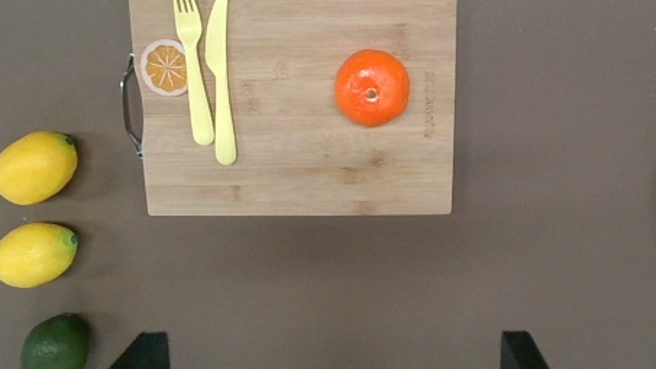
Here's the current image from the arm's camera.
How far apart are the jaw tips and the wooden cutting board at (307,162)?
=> Around 17.2in to the wooden cutting board at (307,162).
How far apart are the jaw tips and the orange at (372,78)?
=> Around 14.8in to the orange at (372,78).
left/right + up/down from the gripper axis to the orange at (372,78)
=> Move the gripper 0.4in right and 3.1in up.
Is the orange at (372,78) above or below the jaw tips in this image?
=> The orange at (372,78) appears above the jaw tips in the image.
